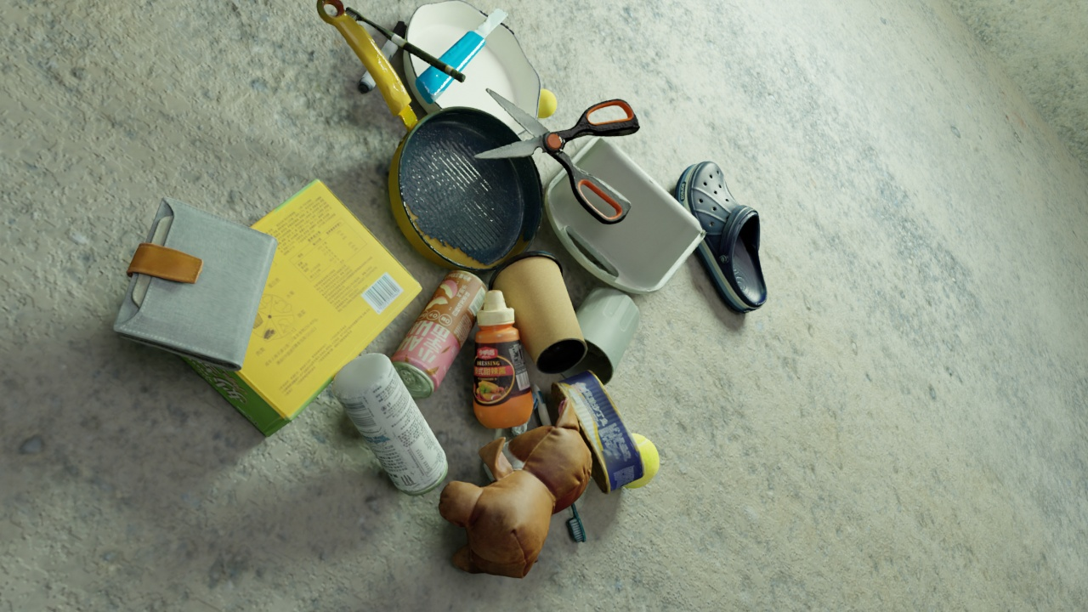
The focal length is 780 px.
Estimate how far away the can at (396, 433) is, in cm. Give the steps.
Edges: (352, 359), (431, 490)
Actual size across the view ≈ 14.5 cm
Size in pixels = √((431 - 352)² + (490 - 359)²) = 153 px
Depth = focal length × actual size / size in pixels = 780 × 14.5 / 153 = 73.9 cm
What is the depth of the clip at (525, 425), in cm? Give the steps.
Edges: (536, 395), (511, 436)
Actual size across the view ≈ 5.5 cm
Size in pixels = √((536 - 511)² + (436 - 395)²) = 48 px
Depth = focal length × actual size / size in pixels = 780 × 5.5 / 48 = 89.4 cm
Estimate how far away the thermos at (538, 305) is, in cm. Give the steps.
Edges: (515, 257), (576, 364)
Actual size across the view ≈ 14.2 cm
Size in pixels = √((576 - 515)² + (364 - 257)²) = 123 px
Depth = focal length × actual size / size in pixels = 780 × 14.2 / 123 = 90.0 cm
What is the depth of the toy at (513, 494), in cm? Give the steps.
Edges: (571, 404), (460, 569)
Actual size across the view ≈ 20.8 cm
Size in pixels = √((571 - 460)² + (569 - 404)²) = 199 px
Depth = focal length × actual size / size in pixels = 780 × 20.8 / 199 = 81.5 cm
